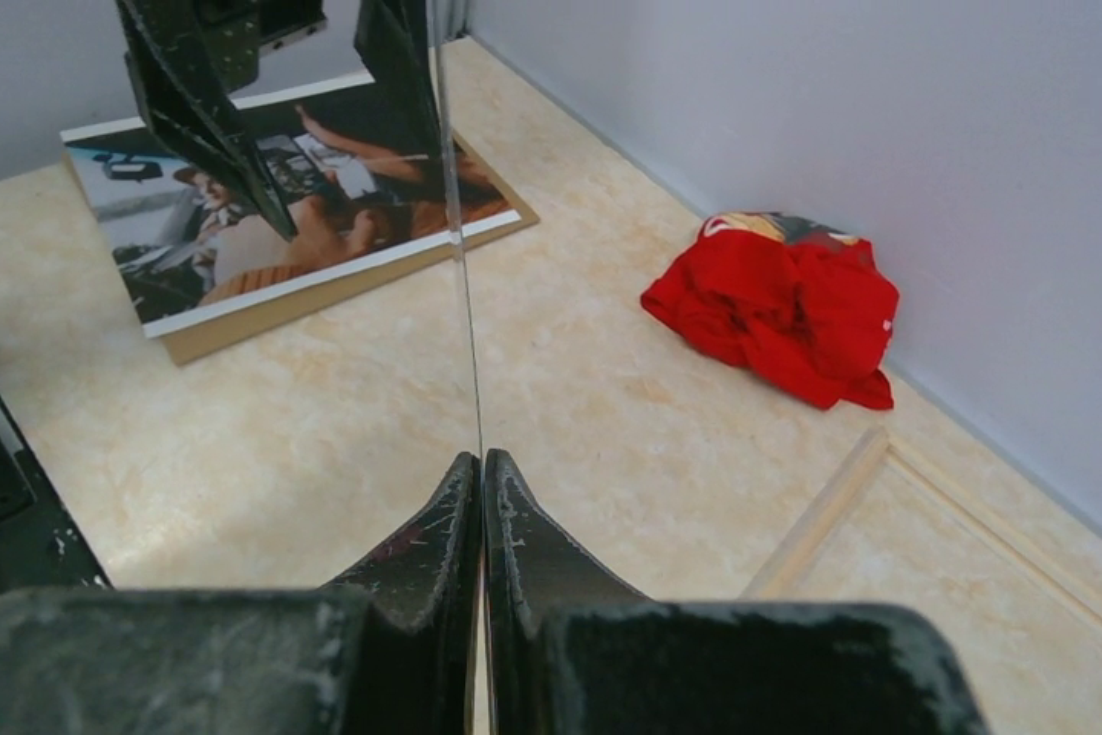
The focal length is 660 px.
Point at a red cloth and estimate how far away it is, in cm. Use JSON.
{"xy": [784, 310], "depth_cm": 65.5}
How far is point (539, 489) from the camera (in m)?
0.559
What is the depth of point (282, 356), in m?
0.587
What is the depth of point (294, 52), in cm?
82.1
